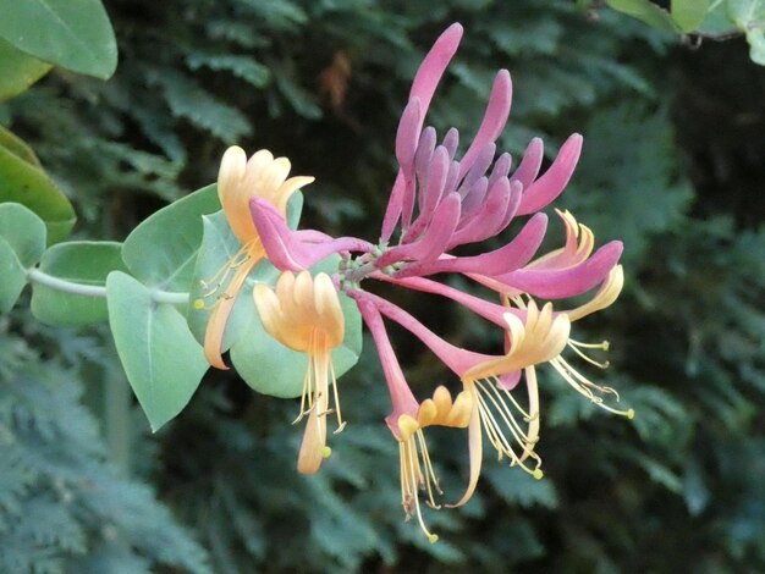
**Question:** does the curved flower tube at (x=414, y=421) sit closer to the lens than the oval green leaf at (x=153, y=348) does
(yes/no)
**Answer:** yes

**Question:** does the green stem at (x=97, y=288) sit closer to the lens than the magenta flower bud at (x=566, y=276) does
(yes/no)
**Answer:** no

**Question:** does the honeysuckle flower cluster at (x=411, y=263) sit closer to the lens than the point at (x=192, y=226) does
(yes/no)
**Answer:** yes

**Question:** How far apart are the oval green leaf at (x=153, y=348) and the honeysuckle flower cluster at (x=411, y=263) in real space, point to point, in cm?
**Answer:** 6.7 cm

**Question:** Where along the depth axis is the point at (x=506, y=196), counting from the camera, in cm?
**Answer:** 28.6 cm

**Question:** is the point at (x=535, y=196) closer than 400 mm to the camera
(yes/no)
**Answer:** yes

